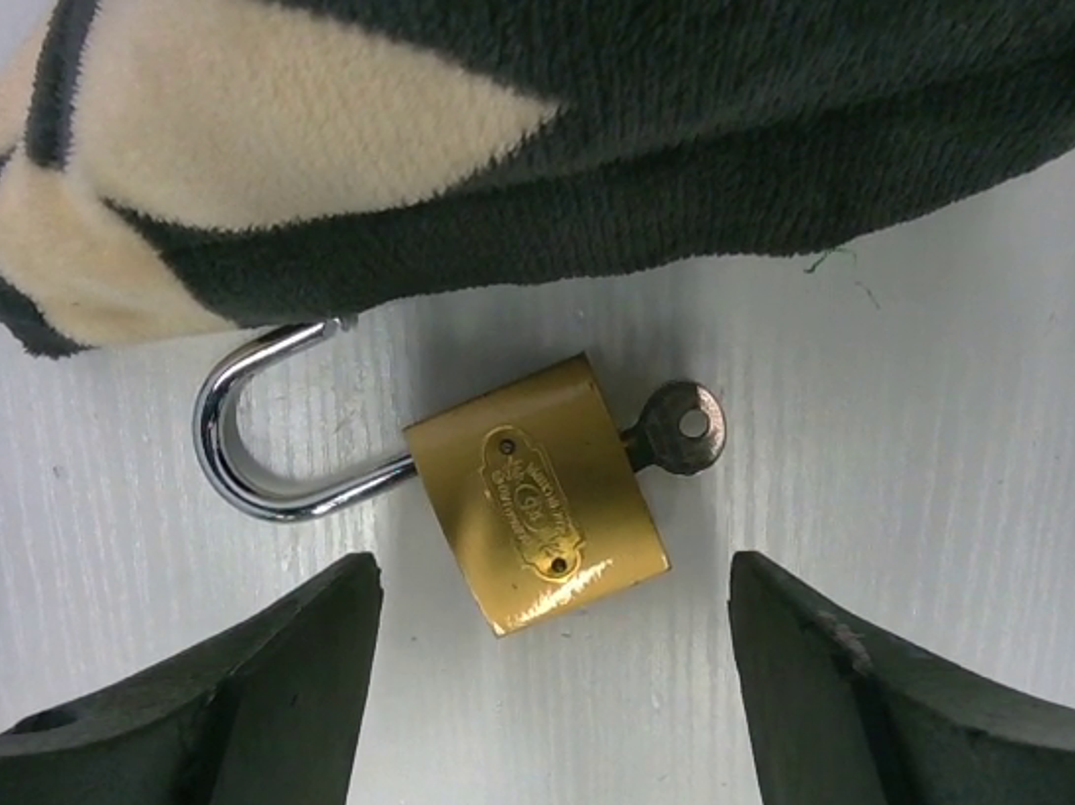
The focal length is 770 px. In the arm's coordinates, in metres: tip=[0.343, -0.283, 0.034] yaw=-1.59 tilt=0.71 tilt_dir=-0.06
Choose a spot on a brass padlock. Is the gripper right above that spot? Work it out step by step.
Brass padlock: pixel (526, 467)
Where the gripper would land: (550, 566)
Offset right in the image ≈ -0.004 m
Offset up in the image ≈ 0.020 m
Image right, in the arm's axes = (cos(yaw), sin(yaw)) = (cos(-1.59), sin(-1.59)) = (-0.019, -1.000)
Image up, in the arm's axes = (-sin(yaw), cos(yaw)) = (1.000, -0.019)
Move = offset right · image right + offset up · image up = -0.004 · (-0.019, -1.000) + 0.020 · (1.000, -0.019) = (0.020, 0.004) m
New position = tip + move = (0.343, -0.283) + (0.020, 0.004) = (0.363, -0.279) m
Distance to move = √(0.020² + 0.004²) = 0.02040 m
Lined up (within 0.02 m)? 0.02040 ≥ 0.02, so no
